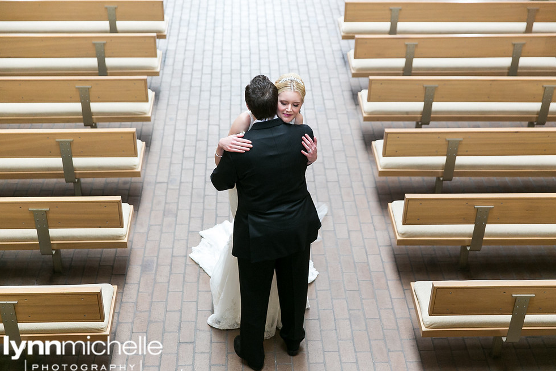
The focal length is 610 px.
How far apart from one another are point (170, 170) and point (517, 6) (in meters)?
5.44

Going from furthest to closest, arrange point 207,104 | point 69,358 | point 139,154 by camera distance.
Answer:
point 207,104, point 139,154, point 69,358

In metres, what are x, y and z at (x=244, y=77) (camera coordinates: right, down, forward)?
(-0.46, -1.47, 8.40)

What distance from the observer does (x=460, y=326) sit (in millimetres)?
4575

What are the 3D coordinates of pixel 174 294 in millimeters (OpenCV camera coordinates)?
(-891, 940, 5317)

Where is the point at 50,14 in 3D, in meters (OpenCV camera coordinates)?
(-3.09, -2.32, 8.36)

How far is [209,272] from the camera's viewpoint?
549 centimetres

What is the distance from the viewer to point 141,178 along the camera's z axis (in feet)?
21.8

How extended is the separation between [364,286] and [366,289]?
0.04 meters

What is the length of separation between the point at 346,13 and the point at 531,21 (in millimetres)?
2667

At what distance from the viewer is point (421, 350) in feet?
16.0

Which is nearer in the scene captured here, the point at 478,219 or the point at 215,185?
the point at 215,185

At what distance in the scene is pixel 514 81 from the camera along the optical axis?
682cm

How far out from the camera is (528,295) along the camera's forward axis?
4415 millimetres

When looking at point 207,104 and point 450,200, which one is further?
point 207,104

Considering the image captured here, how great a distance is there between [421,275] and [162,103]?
407 cm

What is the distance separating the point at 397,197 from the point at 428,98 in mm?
1235

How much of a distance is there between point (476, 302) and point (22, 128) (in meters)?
5.62

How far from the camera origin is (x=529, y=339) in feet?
16.3

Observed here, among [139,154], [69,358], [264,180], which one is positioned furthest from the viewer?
[139,154]

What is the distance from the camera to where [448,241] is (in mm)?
5370

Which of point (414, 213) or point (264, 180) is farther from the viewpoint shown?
point (414, 213)

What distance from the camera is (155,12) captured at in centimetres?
834
